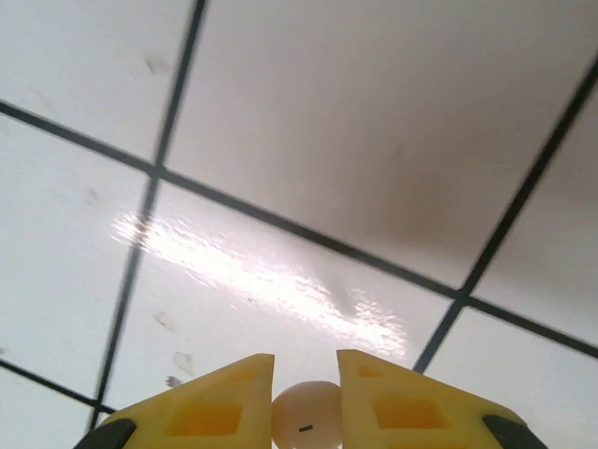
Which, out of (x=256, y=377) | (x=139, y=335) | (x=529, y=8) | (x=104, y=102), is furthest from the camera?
(x=139, y=335)

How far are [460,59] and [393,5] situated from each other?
0.021 metres

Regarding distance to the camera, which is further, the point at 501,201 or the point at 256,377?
the point at 501,201

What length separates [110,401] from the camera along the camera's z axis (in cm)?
15.9

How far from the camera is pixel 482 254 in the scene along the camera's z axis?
11.9cm

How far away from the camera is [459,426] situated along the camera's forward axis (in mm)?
61

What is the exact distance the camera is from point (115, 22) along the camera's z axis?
11.4 cm

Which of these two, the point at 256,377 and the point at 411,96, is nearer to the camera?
the point at 256,377

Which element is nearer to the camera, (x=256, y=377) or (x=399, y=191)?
(x=256, y=377)

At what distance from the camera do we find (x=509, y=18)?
100mm

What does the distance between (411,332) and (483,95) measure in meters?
0.072

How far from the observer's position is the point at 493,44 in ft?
0.336

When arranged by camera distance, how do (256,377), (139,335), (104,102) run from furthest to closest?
(139,335) > (104,102) > (256,377)

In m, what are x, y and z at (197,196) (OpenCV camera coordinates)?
(-0.031, -0.009, 0.127)

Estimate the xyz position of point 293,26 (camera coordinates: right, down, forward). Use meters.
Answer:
(-0.001, -0.052, 0.108)

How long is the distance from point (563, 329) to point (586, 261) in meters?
0.022

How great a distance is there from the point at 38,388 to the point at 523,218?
7.25 inches

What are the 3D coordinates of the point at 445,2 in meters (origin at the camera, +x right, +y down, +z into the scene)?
(0.036, -0.054, 0.101)

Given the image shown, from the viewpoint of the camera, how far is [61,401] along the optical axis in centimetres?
16.3

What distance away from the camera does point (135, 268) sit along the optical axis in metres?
0.138

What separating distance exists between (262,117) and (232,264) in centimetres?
4.7

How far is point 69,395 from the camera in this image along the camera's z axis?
0.162 m

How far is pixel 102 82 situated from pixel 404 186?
0.302ft
